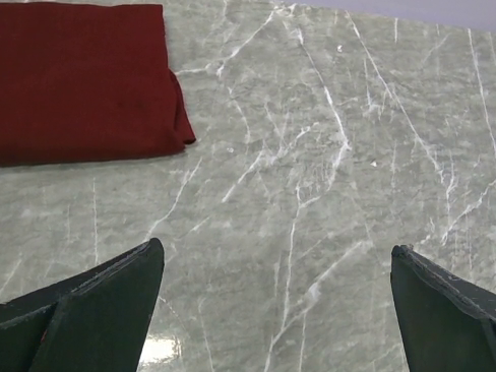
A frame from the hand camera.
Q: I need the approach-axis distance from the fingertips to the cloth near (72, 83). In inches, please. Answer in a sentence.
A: Depth-wise, along the approach, the cloth near (72, 83) lies in front of the fingers by 10.7 inches.
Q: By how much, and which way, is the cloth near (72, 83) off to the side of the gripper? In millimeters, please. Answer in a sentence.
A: The TCP must translate sideways to align with the cloth near (72, 83), by 224 millimeters to the left.
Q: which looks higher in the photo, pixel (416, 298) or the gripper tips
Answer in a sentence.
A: The gripper tips are higher in the photo.
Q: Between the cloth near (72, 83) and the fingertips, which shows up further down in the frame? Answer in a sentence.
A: In the frame, the fingertips appear further down.
